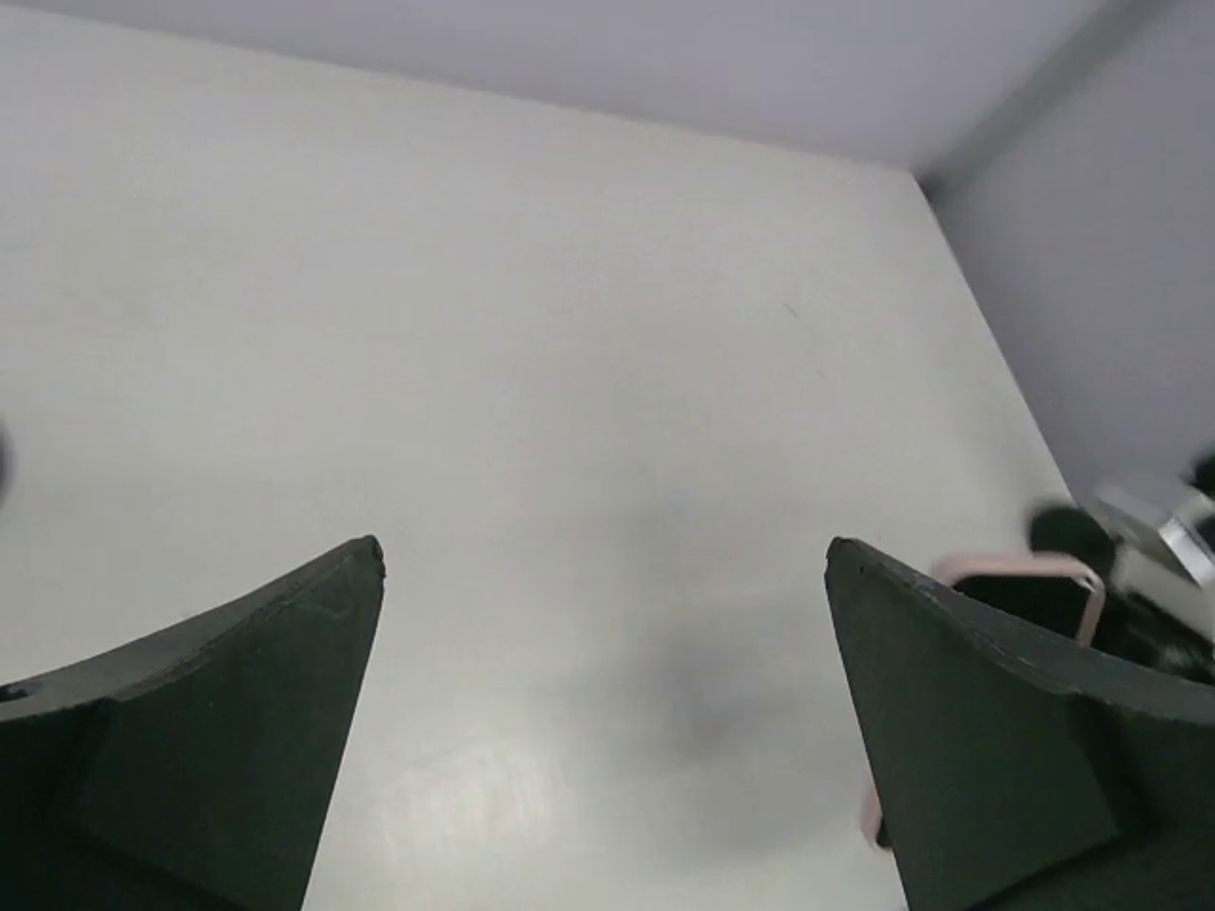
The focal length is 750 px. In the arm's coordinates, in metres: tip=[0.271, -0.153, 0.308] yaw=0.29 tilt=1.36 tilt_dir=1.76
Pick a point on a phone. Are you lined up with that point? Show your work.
Phone: at (1048, 589)
Spot straight below the gripper: (368, 722)
Gap right in the image: about 0.219 m
Gap up in the image: about 0.033 m
Image right, in the arm's axes = (cos(yaw), sin(yaw)) = (cos(0.29), sin(0.29)) = (0.958, 0.286)
Image up, in the arm's axes = (-sin(yaw), cos(yaw)) = (-0.286, 0.958)
Move = gap right * image right + gap up * image up = 0.219 * (0.958, 0.286) + 0.033 * (-0.286, 0.958) = (0.200, 0.094) m
Goal = tip + move = (0.271, -0.153) + (0.200, 0.094) = (0.471, -0.059) m
Length of the move = sqrt(0.200^2 + 0.094^2) = 0.221 m
Lined up (within 0.02 m)? 0.221 >= 0.02, so no
